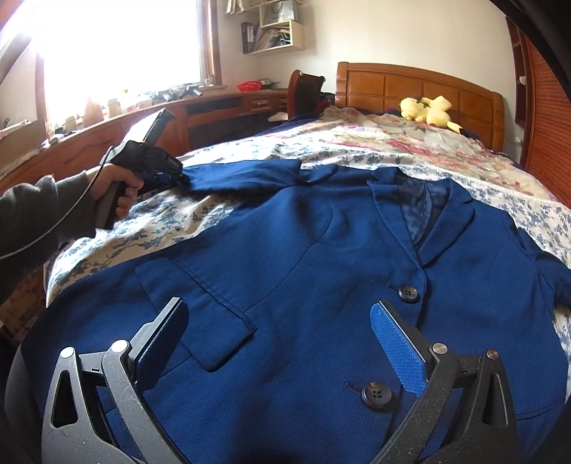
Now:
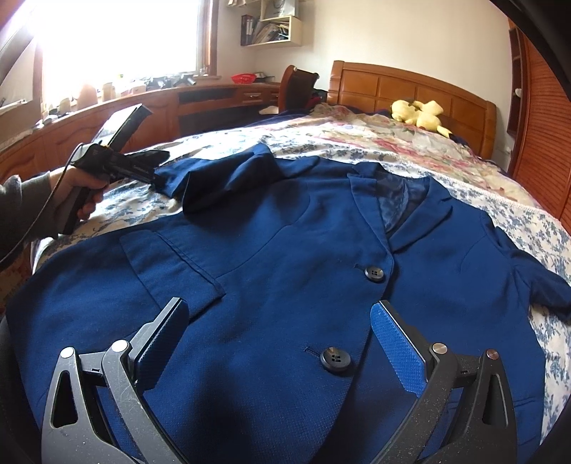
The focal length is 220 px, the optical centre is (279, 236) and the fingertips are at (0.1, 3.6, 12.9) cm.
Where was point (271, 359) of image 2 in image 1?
[312, 401]
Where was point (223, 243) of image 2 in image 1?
[248, 269]
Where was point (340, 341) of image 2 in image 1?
[380, 374]
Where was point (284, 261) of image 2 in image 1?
[316, 286]
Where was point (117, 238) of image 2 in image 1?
[132, 269]
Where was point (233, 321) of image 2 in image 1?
[268, 360]
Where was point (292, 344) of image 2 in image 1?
[332, 381]
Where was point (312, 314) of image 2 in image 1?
[350, 345]
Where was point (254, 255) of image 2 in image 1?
[283, 280]
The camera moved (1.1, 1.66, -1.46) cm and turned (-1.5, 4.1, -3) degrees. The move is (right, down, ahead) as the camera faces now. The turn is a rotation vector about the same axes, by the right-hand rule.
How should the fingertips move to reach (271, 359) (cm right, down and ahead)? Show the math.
In image 1: (312, 401)
Lens distortion: too large to triangulate
Estimated depth ~ 11.2 cm
Right of the camera ~ -0.4 cm
Down from the camera ~ 7.1 cm
Offset = (right, down, depth) - fingertips = (-0.4, 7.1, 11.2) - (0.1, 3.6, 12.9) = (-0.5, 3.5, -1.7) cm
If I closed now, would that point be between the fingertips? no
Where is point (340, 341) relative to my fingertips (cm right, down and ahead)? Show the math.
In image 1: (380, 374)
Lens distortion: too large to triangulate
Estimated depth ~ 12.6 cm
Right of the camera ~ 3.9 cm
Down from the camera ~ 6.8 cm
Offset = (right, down, depth) - fingertips = (3.9, 6.8, 12.6) - (0.1, 3.6, 12.9) = (3.8, 3.2, -0.3) cm
If I closed now, would that point be between the fingertips? no
